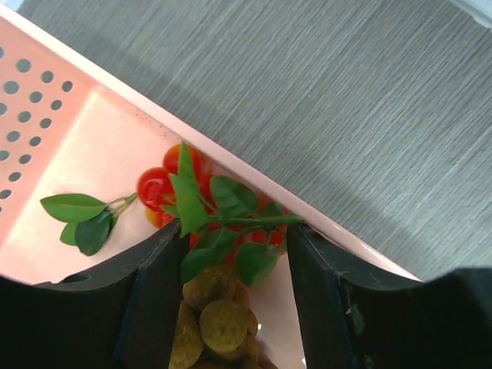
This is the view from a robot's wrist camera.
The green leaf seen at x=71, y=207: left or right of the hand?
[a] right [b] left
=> b
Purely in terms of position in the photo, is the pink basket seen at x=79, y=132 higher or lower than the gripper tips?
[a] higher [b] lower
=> a
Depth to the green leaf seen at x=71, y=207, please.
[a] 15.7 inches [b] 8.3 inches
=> b
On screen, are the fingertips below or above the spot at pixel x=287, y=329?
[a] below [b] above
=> b
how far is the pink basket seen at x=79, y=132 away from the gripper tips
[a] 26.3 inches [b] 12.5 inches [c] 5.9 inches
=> c
